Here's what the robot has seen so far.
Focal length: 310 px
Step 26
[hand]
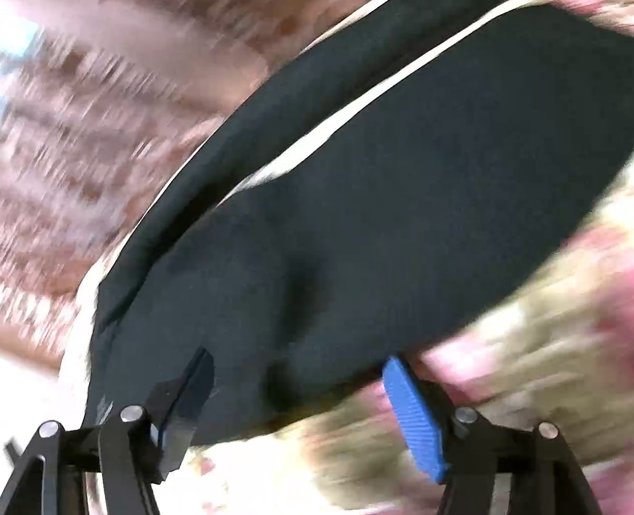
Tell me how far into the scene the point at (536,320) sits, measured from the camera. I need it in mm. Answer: 101
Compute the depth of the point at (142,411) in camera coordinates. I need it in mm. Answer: 66
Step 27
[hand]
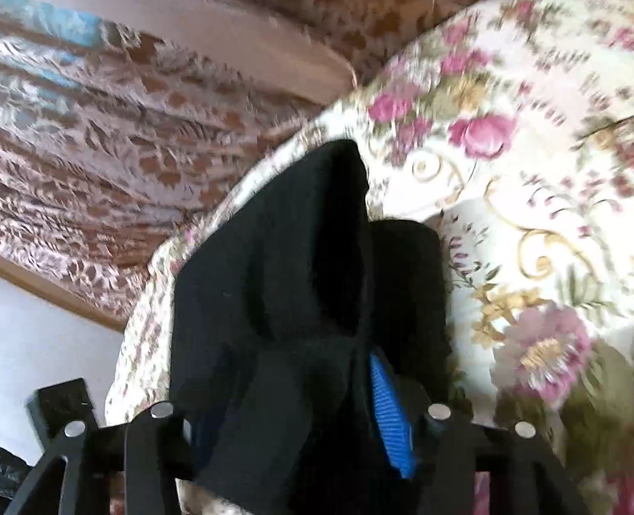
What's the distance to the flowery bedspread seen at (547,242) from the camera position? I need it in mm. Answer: 146
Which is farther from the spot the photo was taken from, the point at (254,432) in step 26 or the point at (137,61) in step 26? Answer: point at (137,61) in step 26
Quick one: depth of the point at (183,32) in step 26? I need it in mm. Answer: 302
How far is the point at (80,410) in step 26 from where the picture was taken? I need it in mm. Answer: 468
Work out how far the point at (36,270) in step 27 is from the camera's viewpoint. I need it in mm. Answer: 770
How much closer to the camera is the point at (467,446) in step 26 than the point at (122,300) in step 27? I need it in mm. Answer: 892
